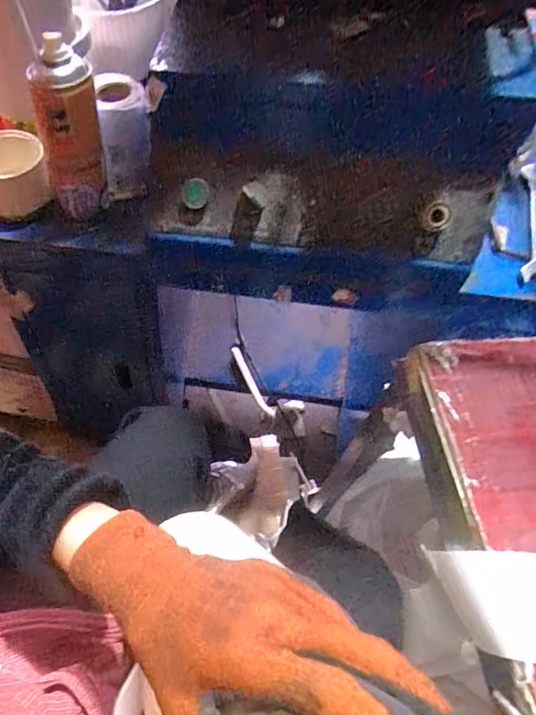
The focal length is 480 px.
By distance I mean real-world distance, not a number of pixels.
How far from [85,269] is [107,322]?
110 mm

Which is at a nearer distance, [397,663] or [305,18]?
[397,663]

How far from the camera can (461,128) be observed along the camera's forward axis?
0.504 m

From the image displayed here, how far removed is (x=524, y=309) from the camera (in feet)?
1.964

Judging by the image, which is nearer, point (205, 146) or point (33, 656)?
point (33, 656)

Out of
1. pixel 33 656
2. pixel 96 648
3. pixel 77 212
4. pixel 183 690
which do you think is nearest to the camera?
pixel 183 690

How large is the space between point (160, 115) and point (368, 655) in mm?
539

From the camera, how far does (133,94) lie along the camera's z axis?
1.777ft

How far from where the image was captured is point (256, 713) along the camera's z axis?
0.641 ft

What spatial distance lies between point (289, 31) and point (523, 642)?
56.4 centimetres

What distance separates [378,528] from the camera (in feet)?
2.049

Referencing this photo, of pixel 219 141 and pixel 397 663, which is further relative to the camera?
pixel 219 141

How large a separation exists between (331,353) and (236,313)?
223mm

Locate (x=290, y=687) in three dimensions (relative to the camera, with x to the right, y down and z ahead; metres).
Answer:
(0.007, 0.118, 0.162)

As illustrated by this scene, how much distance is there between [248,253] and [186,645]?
0.434m

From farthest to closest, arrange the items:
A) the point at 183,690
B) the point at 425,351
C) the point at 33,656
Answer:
the point at 425,351 > the point at 33,656 > the point at 183,690

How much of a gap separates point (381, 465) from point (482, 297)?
223 mm

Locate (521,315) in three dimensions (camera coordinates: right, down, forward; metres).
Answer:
(0.262, -0.035, 0.605)

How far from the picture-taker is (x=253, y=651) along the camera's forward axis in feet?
0.570

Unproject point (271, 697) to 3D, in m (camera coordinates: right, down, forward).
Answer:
(0.001, 0.125, 0.163)

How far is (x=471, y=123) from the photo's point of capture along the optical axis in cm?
50.0

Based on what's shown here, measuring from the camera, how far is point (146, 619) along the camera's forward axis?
194 mm

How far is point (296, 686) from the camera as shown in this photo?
0.161 metres
